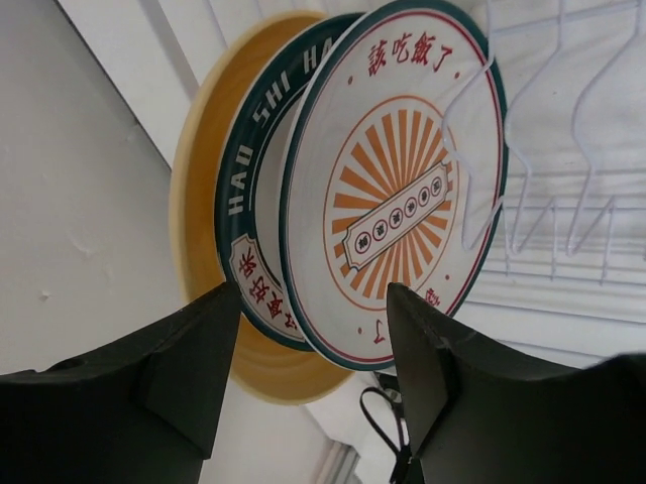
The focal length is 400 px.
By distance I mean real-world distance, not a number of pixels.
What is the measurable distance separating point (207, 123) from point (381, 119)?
7.6 centimetres

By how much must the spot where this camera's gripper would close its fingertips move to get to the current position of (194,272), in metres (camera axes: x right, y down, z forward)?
(-0.046, -0.006, 0.005)

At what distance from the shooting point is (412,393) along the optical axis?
4.05 inches

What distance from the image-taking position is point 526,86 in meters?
0.228

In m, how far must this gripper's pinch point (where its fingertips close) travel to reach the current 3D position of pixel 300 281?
0.012

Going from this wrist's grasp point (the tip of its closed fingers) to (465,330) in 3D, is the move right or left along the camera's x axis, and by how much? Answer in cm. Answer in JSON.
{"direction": "right", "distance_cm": 4.0}

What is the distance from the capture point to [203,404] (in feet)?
0.345

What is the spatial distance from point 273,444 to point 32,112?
0.575m

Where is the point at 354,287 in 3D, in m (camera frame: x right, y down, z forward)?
(0.014, 0.020, 0.196)

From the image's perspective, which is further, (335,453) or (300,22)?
(335,453)

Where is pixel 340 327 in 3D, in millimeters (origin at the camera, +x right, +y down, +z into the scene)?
(7, 38, 189)

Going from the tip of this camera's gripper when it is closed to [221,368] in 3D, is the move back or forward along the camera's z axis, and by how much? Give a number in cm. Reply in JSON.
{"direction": "back", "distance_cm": 2.8}

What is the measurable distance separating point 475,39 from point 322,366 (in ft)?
0.623

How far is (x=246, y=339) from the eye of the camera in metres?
0.186

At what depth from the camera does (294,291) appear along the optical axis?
15.6 centimetres

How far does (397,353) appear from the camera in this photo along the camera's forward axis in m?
0.124

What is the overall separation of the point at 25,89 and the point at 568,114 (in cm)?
49.0

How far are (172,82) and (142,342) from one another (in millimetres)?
334

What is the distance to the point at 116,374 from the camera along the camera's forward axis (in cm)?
6.6

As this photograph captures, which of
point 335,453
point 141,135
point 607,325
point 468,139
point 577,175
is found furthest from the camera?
point 335,453

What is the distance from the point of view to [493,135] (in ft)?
0.767

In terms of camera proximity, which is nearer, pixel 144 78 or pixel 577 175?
pixel 577 175

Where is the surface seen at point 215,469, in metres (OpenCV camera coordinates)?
(-0.158, 0.318, 0.560)

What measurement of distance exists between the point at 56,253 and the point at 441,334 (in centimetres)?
44.8

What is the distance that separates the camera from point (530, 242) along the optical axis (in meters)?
0.293

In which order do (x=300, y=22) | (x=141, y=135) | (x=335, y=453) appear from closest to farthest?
(x=300, y=22)
(x=141, y=135)
(x=335, y=453)

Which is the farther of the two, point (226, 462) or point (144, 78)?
point (226, 462)
